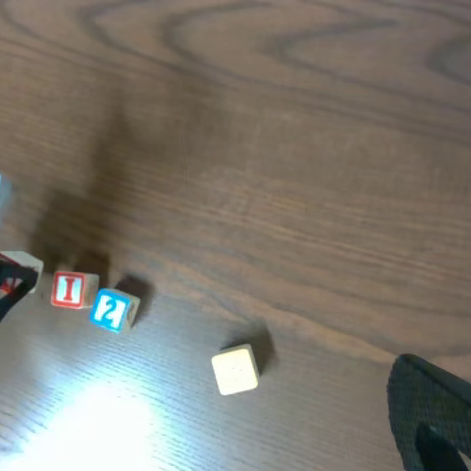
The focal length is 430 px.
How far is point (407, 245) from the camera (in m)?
0.339
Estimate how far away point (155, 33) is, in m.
0.415
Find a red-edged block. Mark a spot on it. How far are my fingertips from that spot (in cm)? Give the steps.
Where the fingertips would meet: pixel (174, 389), depth ~ 9.5 cm
Red-edged block: pixel (76, 285), depth ~ 37.1 cm
Forward = object depth - fingertip depth = 37.1 - 9.5 = 27.6 cm
Right of the fingertips ~ -8.6 cm
Down from the fingertips ~ 1.1 cm
Distance = sqrt(forward**2 + right**2 + down**2) = sqrt(27.6**2 + (-8.6)**2 + 1.1**2) = 28.9 cm
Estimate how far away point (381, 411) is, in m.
0.329
